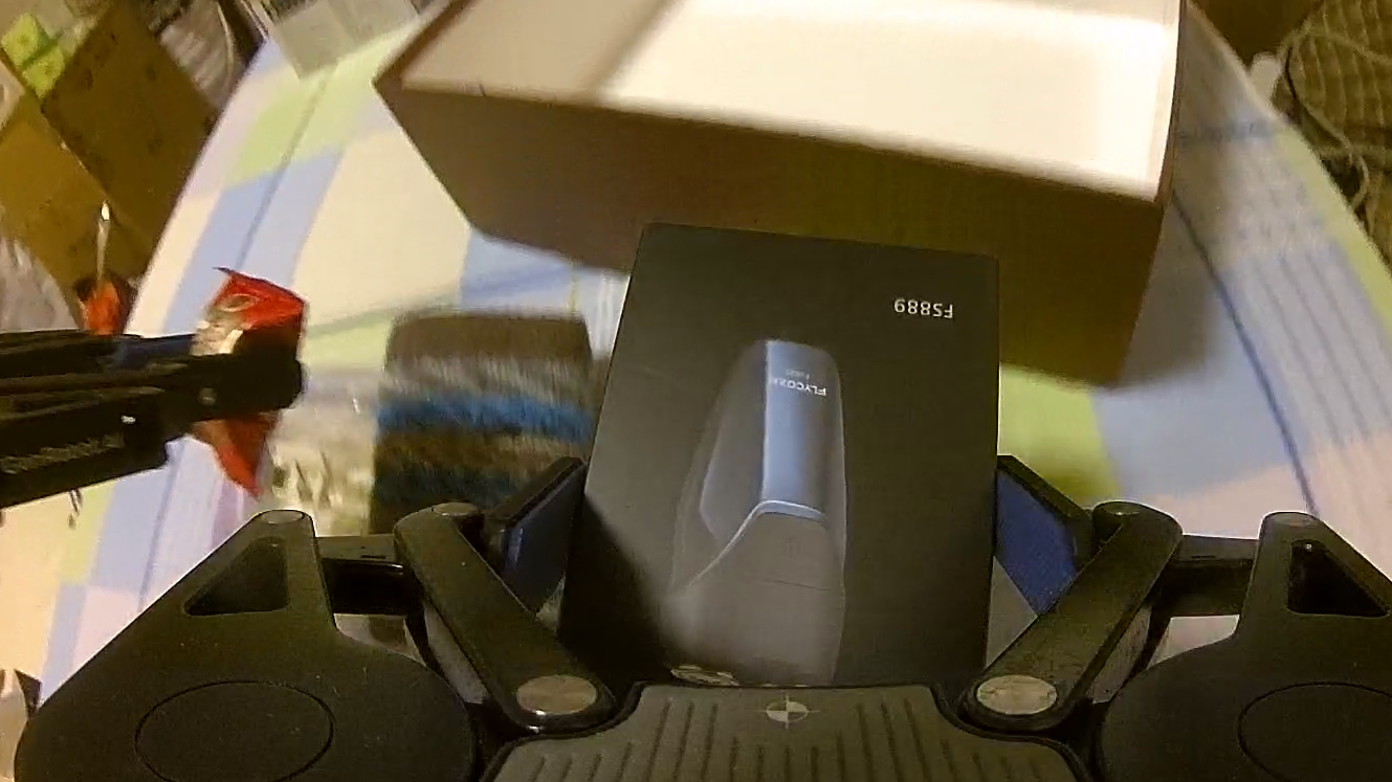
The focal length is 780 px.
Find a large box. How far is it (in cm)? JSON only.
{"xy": [790, 485], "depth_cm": 11.6}
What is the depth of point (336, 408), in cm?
30.4
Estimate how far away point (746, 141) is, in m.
0.250
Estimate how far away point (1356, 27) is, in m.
0.660
